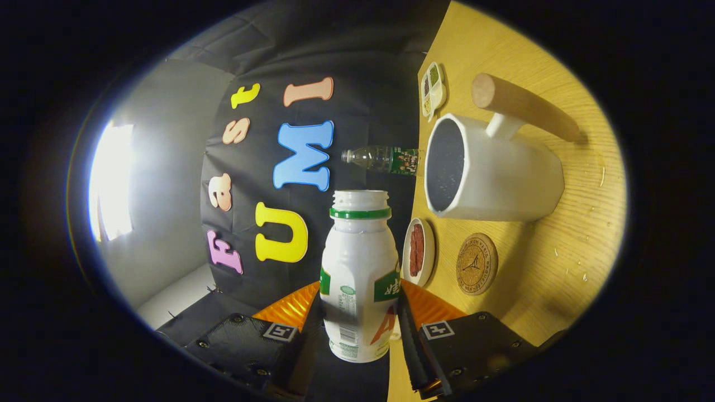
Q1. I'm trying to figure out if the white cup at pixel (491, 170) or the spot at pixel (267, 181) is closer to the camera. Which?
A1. white cup at pixel (491, 170)

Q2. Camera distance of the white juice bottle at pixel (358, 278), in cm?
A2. 9.4

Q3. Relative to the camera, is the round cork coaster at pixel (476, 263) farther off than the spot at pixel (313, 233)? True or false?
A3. False.

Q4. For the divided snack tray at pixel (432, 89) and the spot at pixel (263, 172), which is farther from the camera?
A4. spot at pixel (263, 172)

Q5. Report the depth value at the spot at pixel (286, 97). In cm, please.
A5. 69.1

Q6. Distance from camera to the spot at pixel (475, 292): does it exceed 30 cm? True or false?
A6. False.

